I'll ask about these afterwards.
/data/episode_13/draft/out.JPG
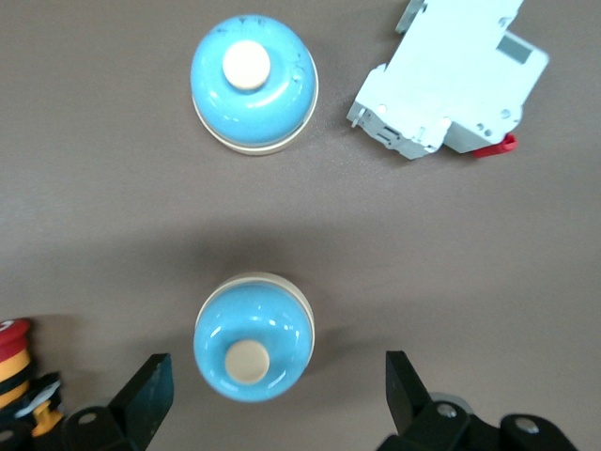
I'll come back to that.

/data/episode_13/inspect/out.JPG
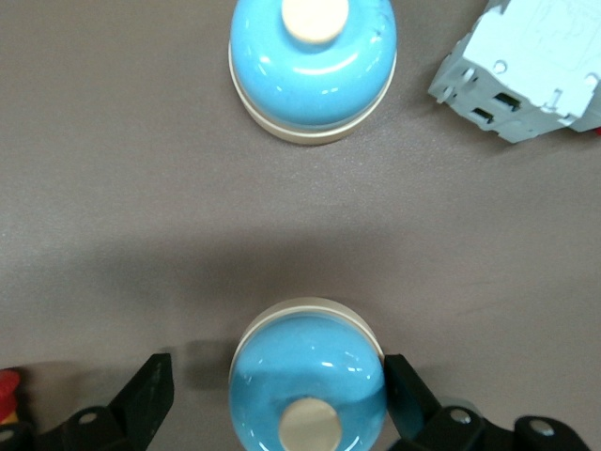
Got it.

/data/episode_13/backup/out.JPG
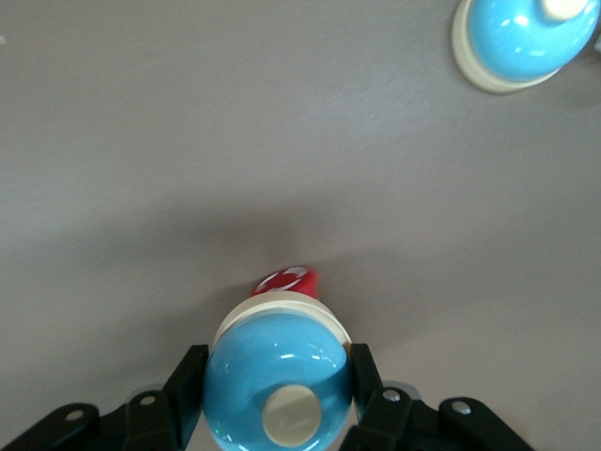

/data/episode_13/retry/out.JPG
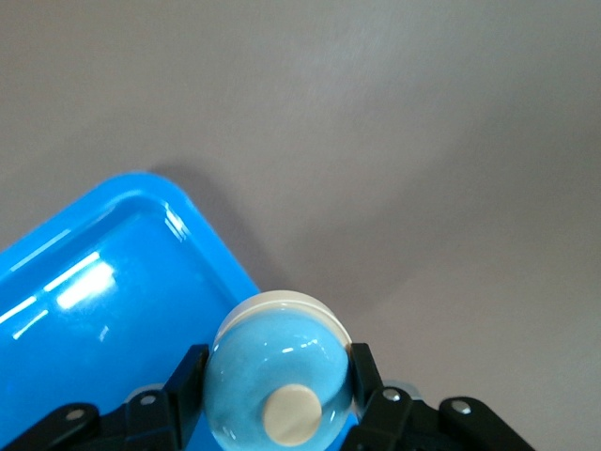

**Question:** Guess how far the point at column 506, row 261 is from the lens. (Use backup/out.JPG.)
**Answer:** 21.9 cm.

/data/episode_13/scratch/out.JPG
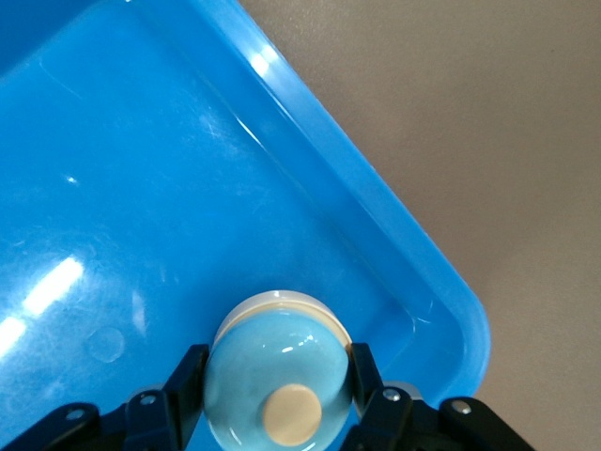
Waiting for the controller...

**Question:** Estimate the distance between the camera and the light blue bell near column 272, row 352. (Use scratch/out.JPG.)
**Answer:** 13.2 cm.

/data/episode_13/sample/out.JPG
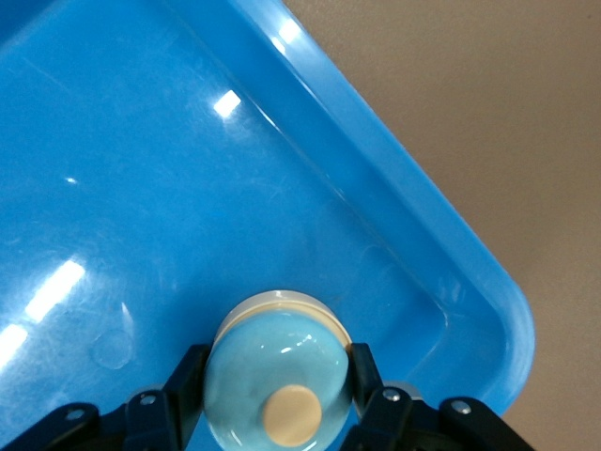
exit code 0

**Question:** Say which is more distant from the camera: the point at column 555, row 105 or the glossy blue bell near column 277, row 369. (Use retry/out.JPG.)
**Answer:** The point at column 555, row 105.

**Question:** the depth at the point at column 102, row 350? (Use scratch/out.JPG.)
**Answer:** 16.3 cm.

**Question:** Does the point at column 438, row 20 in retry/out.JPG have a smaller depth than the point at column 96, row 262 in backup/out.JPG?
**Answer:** No.

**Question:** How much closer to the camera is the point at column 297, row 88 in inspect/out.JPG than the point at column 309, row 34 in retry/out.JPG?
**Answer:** 13.7 cm.

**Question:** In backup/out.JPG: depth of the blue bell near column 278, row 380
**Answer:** 12.8 cm.

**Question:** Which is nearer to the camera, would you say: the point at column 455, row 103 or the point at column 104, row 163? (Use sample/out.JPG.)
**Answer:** The point at column 104, row 163.

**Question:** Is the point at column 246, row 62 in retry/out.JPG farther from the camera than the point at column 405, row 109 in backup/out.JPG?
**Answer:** Yes.

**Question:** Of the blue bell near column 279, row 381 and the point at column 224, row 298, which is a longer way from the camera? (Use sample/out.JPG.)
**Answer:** The point at column 224, row 298.

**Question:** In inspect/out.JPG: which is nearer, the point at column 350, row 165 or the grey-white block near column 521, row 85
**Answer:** The grey-white block near column 521, row 85.

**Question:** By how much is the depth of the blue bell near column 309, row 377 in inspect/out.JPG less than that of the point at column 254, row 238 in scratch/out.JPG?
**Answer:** 5.1 cm.

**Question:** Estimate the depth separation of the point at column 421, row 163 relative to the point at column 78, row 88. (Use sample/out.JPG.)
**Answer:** 3.2 cm.

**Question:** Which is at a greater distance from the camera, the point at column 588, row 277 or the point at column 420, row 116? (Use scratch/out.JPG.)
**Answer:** The point at column 588, row 277.

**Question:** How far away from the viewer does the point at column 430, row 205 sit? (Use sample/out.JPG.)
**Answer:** 13.9 cm.

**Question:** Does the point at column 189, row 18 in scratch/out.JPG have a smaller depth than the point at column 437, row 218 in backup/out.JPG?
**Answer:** Yes.

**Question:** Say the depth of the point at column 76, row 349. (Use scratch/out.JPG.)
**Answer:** 16.0 cm.

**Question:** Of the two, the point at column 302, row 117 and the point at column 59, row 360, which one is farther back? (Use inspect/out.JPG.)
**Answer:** The point at column 59, row 360.

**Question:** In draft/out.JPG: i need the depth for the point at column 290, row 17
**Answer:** 18.9 cm.

